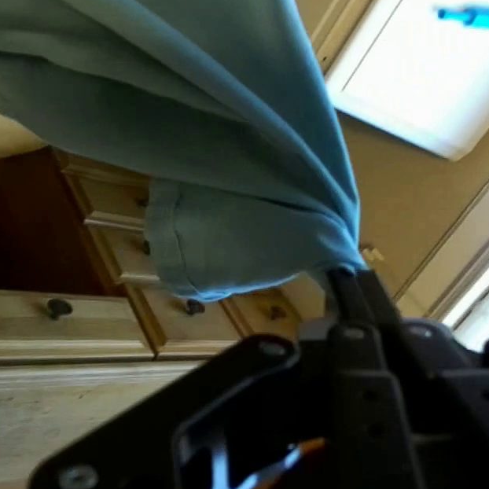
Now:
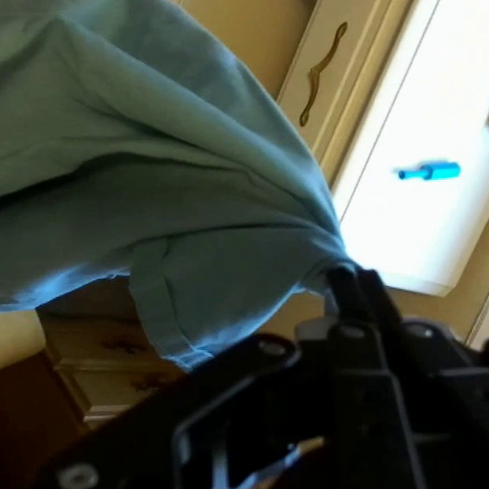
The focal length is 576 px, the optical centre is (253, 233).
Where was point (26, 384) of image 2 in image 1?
[34, 182]
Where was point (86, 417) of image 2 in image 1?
[87, 219]
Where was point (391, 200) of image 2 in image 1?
[424, 45]
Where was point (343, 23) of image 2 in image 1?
out of view
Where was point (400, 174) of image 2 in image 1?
[440, 12]
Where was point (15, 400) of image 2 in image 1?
[23, 196]
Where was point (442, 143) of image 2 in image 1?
out of view
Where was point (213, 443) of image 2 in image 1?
on the gripper
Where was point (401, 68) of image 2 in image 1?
out of view
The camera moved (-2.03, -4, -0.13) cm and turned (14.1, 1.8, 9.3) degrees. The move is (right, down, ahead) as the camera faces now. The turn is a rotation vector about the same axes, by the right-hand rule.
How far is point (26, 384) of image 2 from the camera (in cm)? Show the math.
Match in image 1: (34, 182)
Lens distortion: small
Corrected for the turn = (34, 182) rotated by (-14.1, -1.8, -9.3) degrees = (15, 363)
Parallax in y = 363 - 384 = -21 px
Pixels from centre = 363 - 233 = 130 px
Depth = (focal length * move down - pixels from centre * move ahead) / parallax = (576 * (-4) - 130 * (-0.13)) / (-21) = (-2304 - (-16.9)) / (-21) = -2287.1 / (-21) = 108.9 cm
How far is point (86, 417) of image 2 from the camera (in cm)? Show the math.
Match in image 1: (87, 219)
Lens distortion: small
Corrected for the turn = (87, 219) rotated by (-14.1, -1.8, -9.3) degrees = (73, 393)
Parallax in y = 393 - 417 = -24 px
Pixels from centre = 393 - 233 = 160 px
Depth = (focal length * move down - pixels from centre * move ahead) / parallax = (576 * (-4) - 160 * (-0.13)) / (-24) = (-2304 - (-20.8)) / (-24) = -2283.2 / (-24) = 95.1 cm
